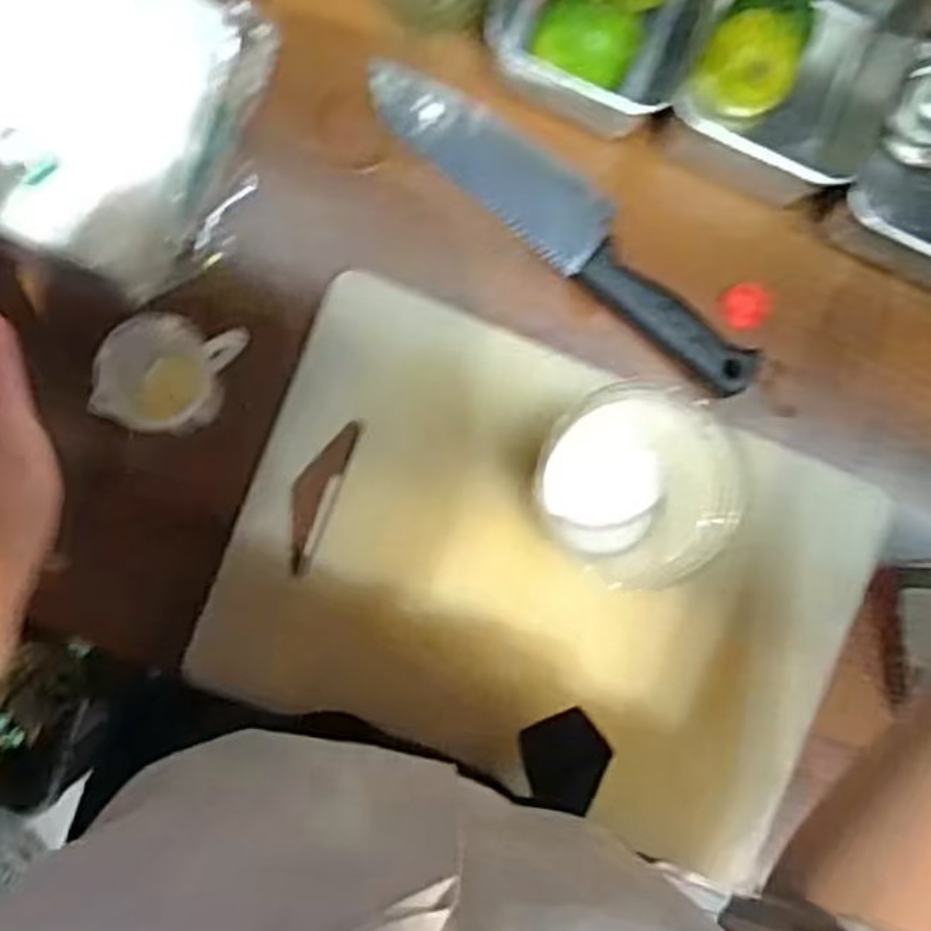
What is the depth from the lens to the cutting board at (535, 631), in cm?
54.2
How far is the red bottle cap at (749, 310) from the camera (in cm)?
55.3
